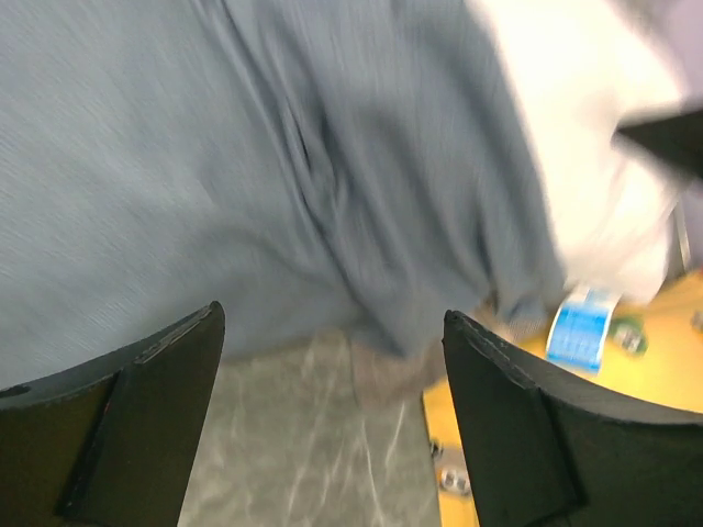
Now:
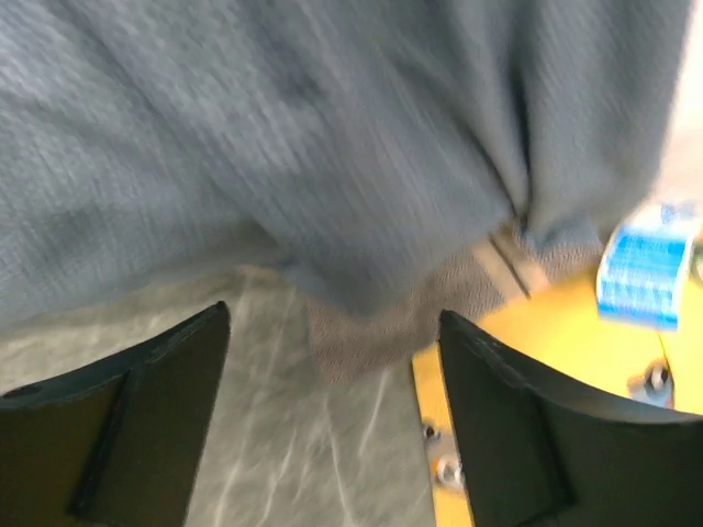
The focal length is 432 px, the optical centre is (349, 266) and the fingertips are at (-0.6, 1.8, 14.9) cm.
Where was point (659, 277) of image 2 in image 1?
[590, 337]
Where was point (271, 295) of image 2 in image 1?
[330, 350]
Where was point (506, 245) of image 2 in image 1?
[486, 316]
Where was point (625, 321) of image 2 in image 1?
[565, 366]
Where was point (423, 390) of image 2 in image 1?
[431, 416]
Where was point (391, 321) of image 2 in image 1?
[409, 368]
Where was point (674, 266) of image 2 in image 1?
[599, 331]
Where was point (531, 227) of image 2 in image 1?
[501, 305]
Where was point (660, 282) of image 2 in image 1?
[591, 341]
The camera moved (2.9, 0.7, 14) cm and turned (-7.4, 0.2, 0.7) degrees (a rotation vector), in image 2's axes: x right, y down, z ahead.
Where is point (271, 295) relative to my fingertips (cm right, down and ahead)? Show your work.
Same point in image 1: (330, 350)
Lens distortion: small
Without the rotation = (330, 350) rotated by (7.4, -0.2, -0.7) degrees = (329, 293)
Disparity in x = 329 − 271 = 58 px
Pixels from centre = 329 − 349 = -20 px
Depth = (focal length × move right − pixels from centre × move ahead) / disparity = (432 × 2.9 − (-20) × 14) / 58 = (1252.8 − (-280)) / 58 = 1532.8 / 58 = 26.4 cm
Right of the camera = (x − centre x) × depth / focal length = (271 − 349) × 26.4 / 432 = -4.8 cm
Down from the camera = (y − centre y) × depth / focal length = (295 − 266) × 26.4 / 432 = 1.8 cm
From the fingertips = (right, down, depth) − fingertips = (-4.8, 1.8, 26.4) − (-0.6, 1.8, 14.9) = (-4.2, 0.0, 11.5) cm
Would the fingertips close on that exact spot? no
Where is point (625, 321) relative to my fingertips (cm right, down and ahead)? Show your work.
Same point in image 1: (565, 366)
Lens distortion: small
Without the rotation = (565, 366) rotated by (7.4, -0.2, -0.7) degrees = (560, 306)
Disparity in x = 560 − 625 = -65 px
Pixels from centre = 560 − 349 = 211 px
Depth = (focal length × move right − pixels from centre × move ahead) / disparity = (432 × 2.9 − 211 × 14) / (-65) = (1252.8 − 2954) / (-65) = -1701.2 / (-65) = 26.2 cm
Right of the camera ≈ 17.0 cm
Down from the camera ≈ 3.4 cm
From the fingertips = (right, down, depth) − fingertips = (17.0, 3.4, 26.2) − (-0.6, 1.8, 14.9) = (17.6, 1.6, 11.3) cm
Would the fingertips close on that exact spot? no
